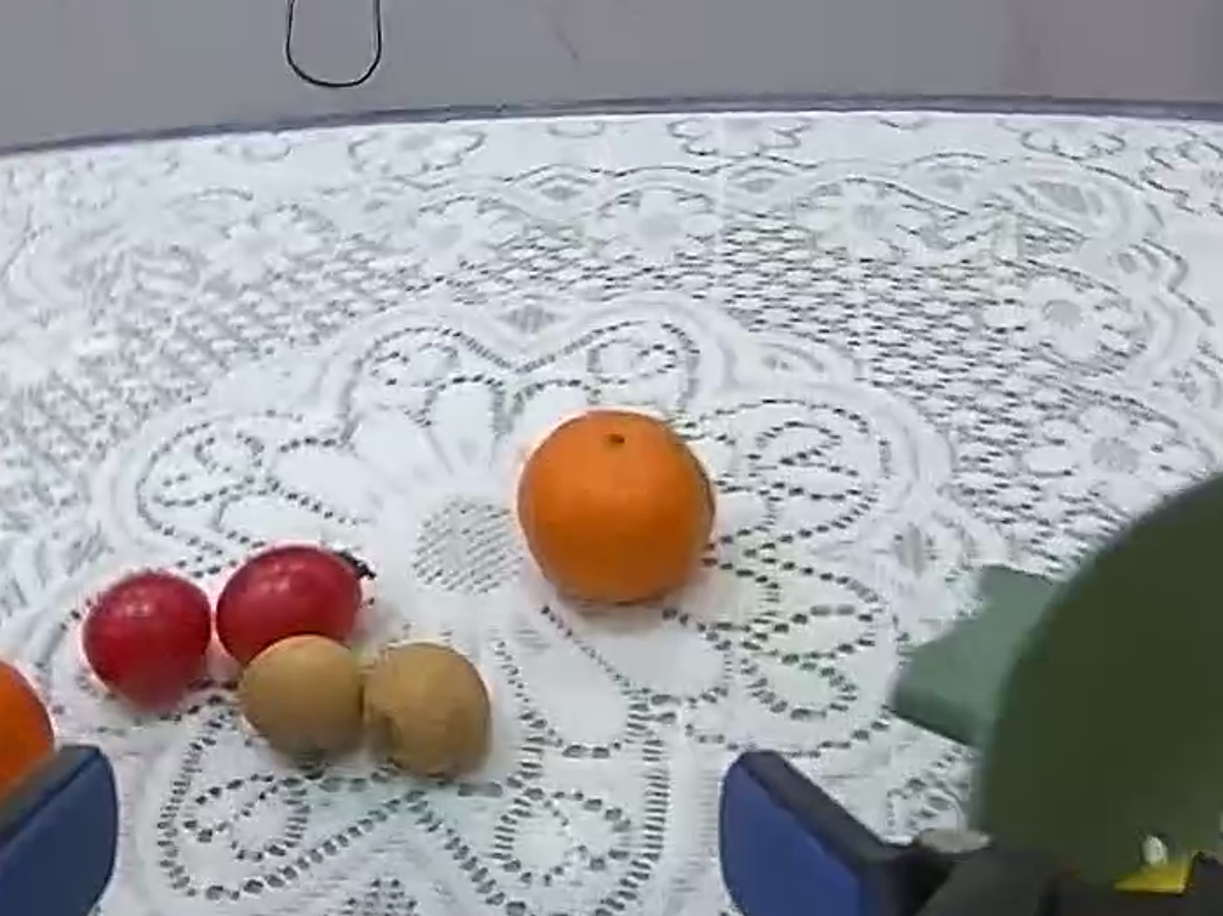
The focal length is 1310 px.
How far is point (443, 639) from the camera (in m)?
0.313
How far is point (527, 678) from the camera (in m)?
0.298
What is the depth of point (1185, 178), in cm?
44.0
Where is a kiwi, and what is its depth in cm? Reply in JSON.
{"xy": [424, 700], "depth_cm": 27.0}
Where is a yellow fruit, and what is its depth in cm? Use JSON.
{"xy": [298, 692], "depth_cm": 28.0}
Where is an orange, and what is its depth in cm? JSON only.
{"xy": [617, 504], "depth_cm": 29.4}
